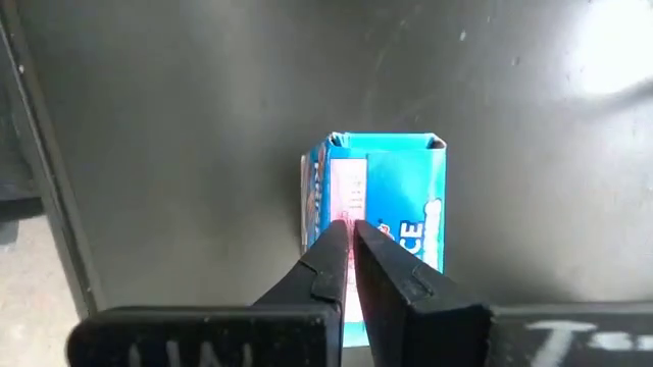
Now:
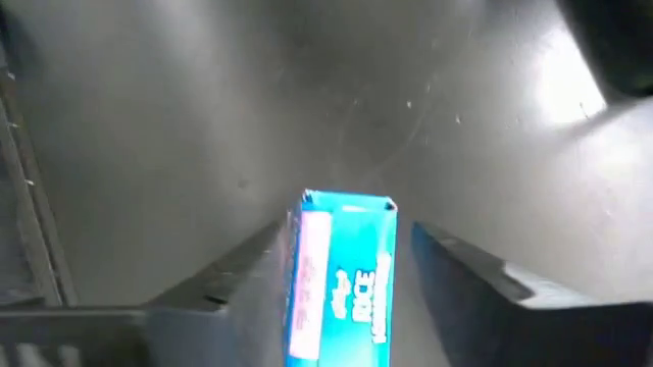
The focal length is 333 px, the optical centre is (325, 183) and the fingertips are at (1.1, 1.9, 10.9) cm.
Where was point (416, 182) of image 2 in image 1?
[455, 128]
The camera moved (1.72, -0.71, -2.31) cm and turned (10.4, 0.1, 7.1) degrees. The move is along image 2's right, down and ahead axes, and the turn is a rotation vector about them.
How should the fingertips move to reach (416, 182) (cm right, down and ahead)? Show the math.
In image 1: (455, 128)
Lens distortion: small
Without the rotation = (455, 128) rotated by (-10.4, -0.1, -7.1) degrees = (448, 174)
Disparity in x = 448 − 416 = 32 px
Pixels from centre = 448 − 325 = 123 px
Depth = (focal length × move right − pixels from centre × move ahead) ÷ disparity = (333 × 1.72 − 123 × (-2.31)) ÷ 32 = (572.76 − (-284.13)) ÷ 32 = 856.89 ÷ 32 = 26.8 cm
Right of the camera = (x − centre x) × depth ÷ focal length = (416 − 325) × 26.8 ÷ 333 = 7.3 cm
Down from the camera = (y − centre y) × depth ÷ focal length = (182 − 183) × 26.8 ÷ 333 = -0.1 cm
Offset = (right, down, depth) − fingertips = (7.3, -0.1, 26.8) − (1.1, 1.9, 10.9) = (6.2, -2.0, 15.9) cm
Would closing now pinch that exact spot? no
